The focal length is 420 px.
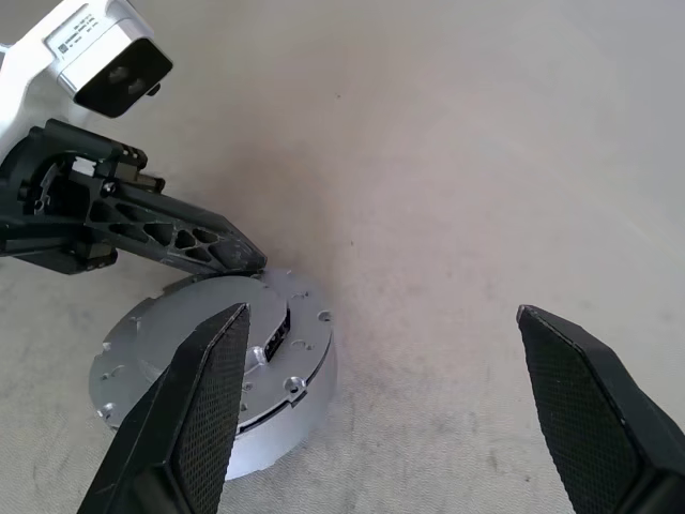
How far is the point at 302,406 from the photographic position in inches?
5.34

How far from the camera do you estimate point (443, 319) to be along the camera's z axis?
20.6 centimetres

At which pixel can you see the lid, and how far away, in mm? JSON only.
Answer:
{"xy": [177, 321], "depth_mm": 151}

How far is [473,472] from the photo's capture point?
0.167 meters

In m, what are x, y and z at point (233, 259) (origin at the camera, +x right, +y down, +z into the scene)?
(-0.042, 0.002, 0.176)

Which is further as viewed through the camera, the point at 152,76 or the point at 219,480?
the point at 152,76

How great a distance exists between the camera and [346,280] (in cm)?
22.0

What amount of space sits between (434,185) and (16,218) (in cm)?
20.8

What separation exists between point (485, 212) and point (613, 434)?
191 mm

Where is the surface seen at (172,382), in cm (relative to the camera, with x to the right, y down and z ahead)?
(-2.8, 2.2, 7.2)

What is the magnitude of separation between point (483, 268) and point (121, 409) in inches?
6.90

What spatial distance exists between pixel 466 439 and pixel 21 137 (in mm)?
205

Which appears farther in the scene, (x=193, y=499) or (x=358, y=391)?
(x=358, y=391)

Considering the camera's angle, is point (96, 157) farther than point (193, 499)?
Yes

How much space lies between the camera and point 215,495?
0.244ft

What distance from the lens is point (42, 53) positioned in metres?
0.145

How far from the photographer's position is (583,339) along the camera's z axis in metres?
0.082

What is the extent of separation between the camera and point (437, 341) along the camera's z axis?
0.200 metres
